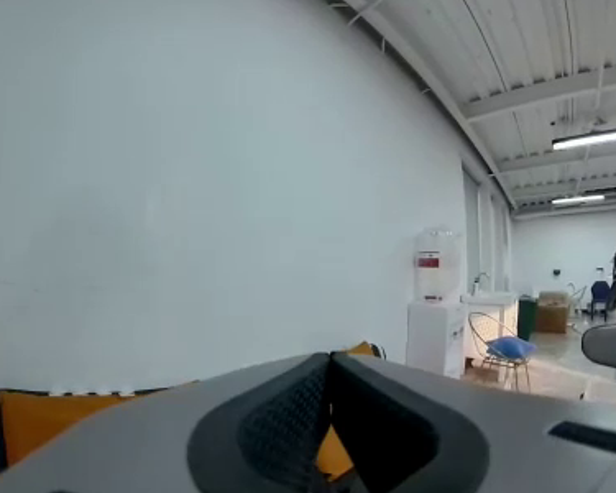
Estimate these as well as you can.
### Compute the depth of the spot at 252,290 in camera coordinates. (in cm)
approximately 85.4 centimeters

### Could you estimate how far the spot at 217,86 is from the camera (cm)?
approximately 78.6 centimeters

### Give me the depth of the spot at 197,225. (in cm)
approximately 74.7 centimeters

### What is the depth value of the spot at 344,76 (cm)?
approximately 123.4 centimeters

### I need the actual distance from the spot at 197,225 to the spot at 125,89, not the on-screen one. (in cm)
approximately 49.6 centimeters

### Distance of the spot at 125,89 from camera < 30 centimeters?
no

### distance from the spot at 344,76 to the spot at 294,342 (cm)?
approximately 140.5 centimeters

